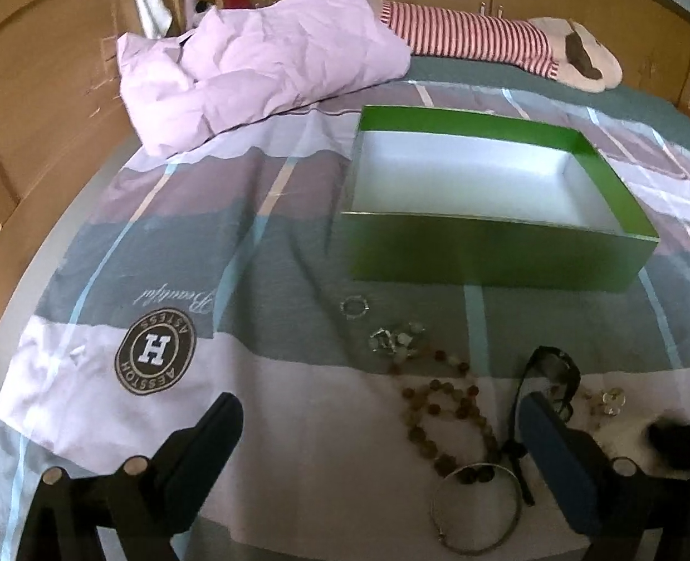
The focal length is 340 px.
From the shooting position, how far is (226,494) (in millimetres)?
171

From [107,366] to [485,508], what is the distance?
30.8 cm

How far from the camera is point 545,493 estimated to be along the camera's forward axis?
157mm

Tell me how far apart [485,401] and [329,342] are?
0.117 metres

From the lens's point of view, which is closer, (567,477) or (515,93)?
(567,477)

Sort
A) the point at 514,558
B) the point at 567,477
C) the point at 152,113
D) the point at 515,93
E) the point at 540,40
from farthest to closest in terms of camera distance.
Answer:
the point at 540,40
the point at 515,93
the point at 152,113
the point at 514,558
the point at 567,477

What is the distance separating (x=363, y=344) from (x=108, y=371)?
220 mm

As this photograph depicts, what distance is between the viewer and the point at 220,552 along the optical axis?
0.481 feet

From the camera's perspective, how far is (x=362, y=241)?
24.4 cm

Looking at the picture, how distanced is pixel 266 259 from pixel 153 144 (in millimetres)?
328

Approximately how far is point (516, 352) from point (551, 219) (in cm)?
17.7

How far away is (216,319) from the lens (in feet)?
0.785

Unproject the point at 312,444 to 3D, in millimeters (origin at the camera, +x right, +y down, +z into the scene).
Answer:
(-22, 101, 195)

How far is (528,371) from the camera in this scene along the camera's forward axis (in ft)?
0.699

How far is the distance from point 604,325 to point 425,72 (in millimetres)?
686

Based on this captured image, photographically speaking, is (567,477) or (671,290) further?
(671,290)

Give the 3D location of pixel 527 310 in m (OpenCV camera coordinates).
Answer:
(0.148, 0.023, 0.249)

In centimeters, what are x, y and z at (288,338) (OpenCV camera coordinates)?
(-4.2, 4.2, 24.6)

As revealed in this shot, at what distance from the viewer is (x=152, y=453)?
191mm

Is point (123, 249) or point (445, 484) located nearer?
point (445, 484)

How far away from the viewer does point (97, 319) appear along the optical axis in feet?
0.889

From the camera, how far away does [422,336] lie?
241mm

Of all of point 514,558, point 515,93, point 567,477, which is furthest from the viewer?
point 515,93
